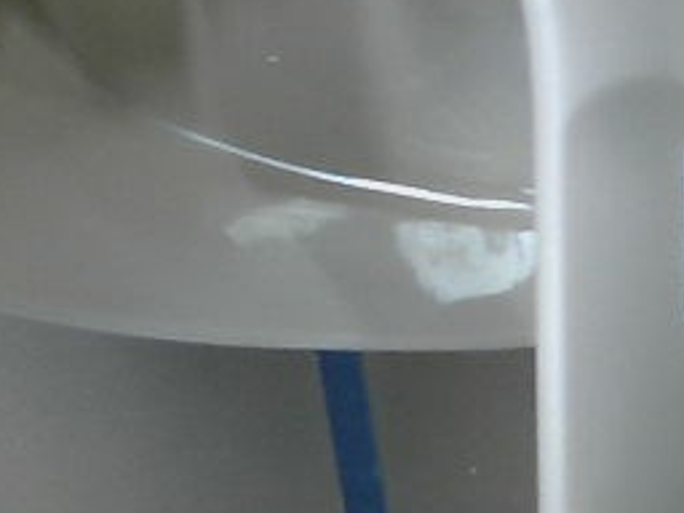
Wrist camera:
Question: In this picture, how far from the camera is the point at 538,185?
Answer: Approx. 13.2 cm.

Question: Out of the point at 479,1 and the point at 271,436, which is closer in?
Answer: The point at 479,1.

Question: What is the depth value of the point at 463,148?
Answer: Approx. 21.6 cm.

